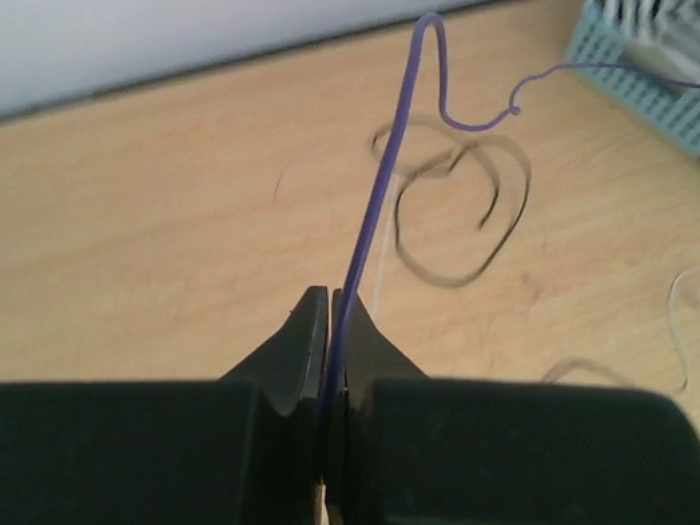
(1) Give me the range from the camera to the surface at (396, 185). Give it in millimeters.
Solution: about 541 mm
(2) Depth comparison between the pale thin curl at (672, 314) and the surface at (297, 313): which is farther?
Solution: the pale thin curl at (672, 314)
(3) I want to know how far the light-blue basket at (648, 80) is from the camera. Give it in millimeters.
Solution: about 569 mm
